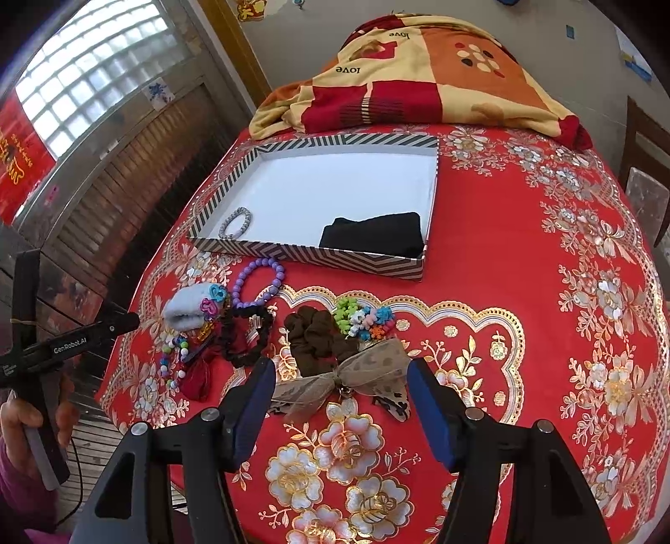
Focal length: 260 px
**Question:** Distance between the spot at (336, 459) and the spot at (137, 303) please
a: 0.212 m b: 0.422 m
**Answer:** b: 0.422 m

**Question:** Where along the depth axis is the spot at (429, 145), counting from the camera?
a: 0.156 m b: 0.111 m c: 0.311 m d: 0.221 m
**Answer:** c: 0.311 m

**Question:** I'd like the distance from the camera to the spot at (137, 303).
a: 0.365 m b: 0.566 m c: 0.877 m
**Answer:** a: 0.365 m

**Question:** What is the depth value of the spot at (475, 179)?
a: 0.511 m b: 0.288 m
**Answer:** b: 0.288 m

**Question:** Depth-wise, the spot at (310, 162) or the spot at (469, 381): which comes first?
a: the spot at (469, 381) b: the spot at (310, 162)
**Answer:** a: the spot at (469, 381)

